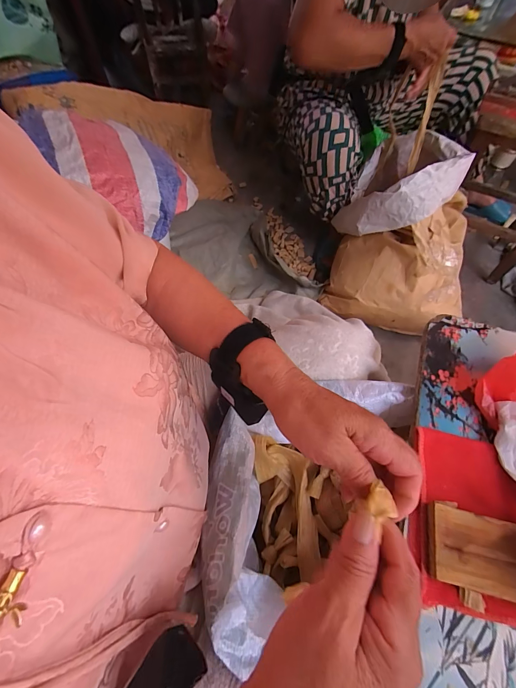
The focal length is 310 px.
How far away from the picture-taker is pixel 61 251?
17.4cm

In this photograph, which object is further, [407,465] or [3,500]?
[407,465]

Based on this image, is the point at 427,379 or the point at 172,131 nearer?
the point at 427,379

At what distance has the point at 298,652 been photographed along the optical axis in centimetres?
15.7

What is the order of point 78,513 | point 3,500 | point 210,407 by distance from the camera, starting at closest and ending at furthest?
point 3,500
point 78,513
point 210,407

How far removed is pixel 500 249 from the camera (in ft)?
3.867

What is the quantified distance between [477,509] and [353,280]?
68.4cm

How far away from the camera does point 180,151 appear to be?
1.244 m

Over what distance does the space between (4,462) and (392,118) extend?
4.314ft

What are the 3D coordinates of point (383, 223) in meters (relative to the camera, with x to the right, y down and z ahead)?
(0.321, -0.307, 0.781)

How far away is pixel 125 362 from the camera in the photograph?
7.84 inches

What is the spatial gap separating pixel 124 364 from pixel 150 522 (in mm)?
106

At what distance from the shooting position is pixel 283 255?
1122 mm

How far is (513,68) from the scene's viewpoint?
89.5 centimetres

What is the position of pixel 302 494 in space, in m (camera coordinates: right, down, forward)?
(0.058, 0.195, 0.397)

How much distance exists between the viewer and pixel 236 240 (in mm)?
1059

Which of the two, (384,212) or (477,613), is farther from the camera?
(384,212)

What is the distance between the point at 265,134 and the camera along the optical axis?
1.277 metres

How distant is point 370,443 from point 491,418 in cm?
21.2

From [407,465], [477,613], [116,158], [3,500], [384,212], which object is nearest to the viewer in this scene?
[3,500]

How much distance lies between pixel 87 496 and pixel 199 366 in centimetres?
27.2

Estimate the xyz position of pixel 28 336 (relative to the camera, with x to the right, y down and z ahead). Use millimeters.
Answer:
(-109, -4, 146)

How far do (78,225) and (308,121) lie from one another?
77.1 centimetres
